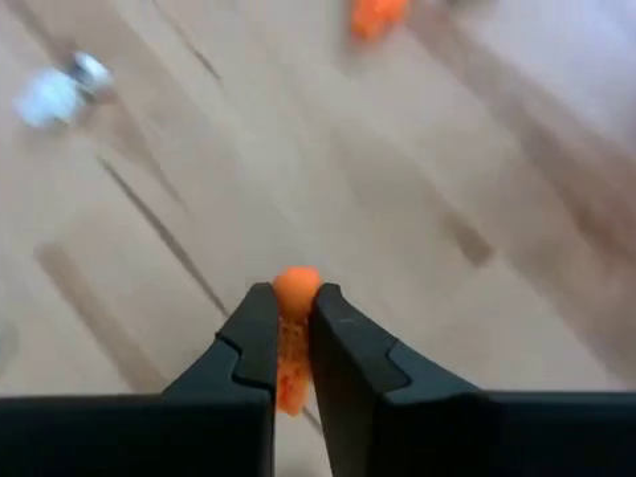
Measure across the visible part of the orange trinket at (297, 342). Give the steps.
Physical size: about 3.6 cm
Opposite edges: (297, 266), (297, 414)
Size in the image = 414 - 266 = 148 px
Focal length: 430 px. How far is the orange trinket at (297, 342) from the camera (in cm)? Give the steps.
Depth = focal length * physical size / size in the image = 430 * 3.6 / 148 = 10.5 cm
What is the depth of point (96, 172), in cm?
16.7
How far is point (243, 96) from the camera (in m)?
0.163
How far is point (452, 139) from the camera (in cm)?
15.3
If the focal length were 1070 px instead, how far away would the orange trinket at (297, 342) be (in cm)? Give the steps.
Depth = focal length * physical size / size in the image = 1070 * 3.6 / 148 = 26.0 cm
